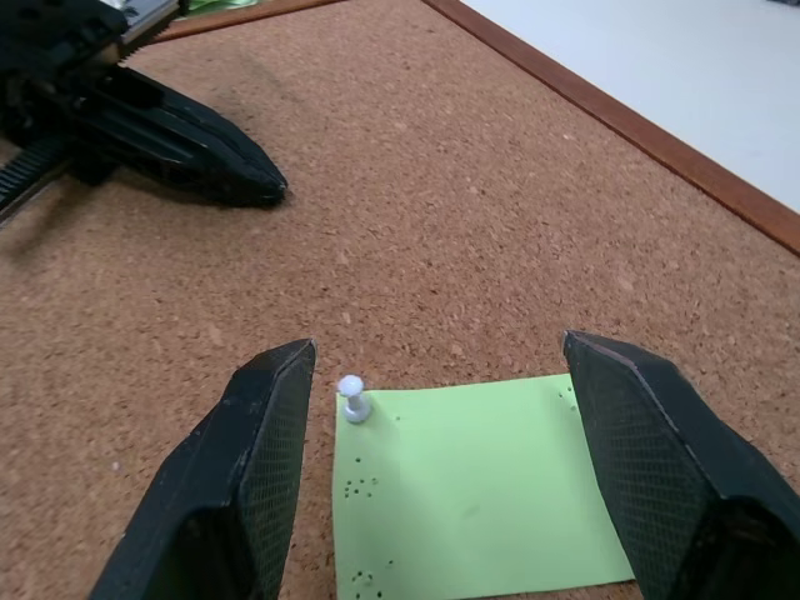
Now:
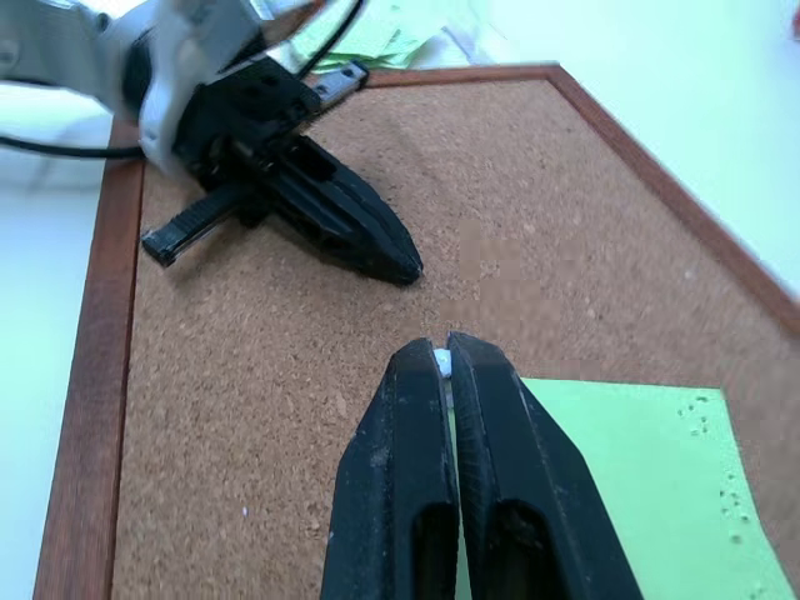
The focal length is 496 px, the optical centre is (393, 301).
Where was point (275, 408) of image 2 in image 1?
[141, 355]
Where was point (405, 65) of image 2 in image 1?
[251, 3]
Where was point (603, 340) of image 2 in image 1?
[487, 213]
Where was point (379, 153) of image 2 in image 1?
[232, 88]
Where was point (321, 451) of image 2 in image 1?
[198, 385]
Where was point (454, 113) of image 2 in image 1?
[309, 36]
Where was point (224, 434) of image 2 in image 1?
[84, 395]
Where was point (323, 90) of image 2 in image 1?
[132, 12]
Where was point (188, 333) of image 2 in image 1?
[32, 304]
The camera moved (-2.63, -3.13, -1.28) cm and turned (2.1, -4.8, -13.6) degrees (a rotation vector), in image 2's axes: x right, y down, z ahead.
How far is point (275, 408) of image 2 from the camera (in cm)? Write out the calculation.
In image 1: (141, 355)
Lens distortion: small
Corrected for the turn = (141, 355) rotated by (-2.1, 4.8, 13.6) degrees = (183, 317)
Disparity in x = 183 - 275 = -92 px
Pixels from centre = 183 - 393 = -210 px
Depth = (focal length * move right - pixels from centre * move ahead) / disparity = (496 * (-2.63) - (-210) * (-1.28)) / (-92) = (-1304.48 - 268.8) / (-92) = -1573.28 / (-92) = 17.1 cm
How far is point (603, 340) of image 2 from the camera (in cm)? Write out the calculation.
In image 1: (487, 213)
Lens distortion: small
Corrected for the turn = (487, 213) rotated by (-2.1, 4.8, 13.6) degrees = (546, 260)
Disparity in y = 260 - 340 = -80 px
Pixels from centre = 260 - 301 = -41 px
Depth = (focal length * move down - pixels from centre * move ahead) / disparity = (496 * (-3.13) - (-41) * (-1.28)) / (-80) = (-1552.48 - 52.48) / (-80) = -1604.96 / (-80) = 20.1 cm
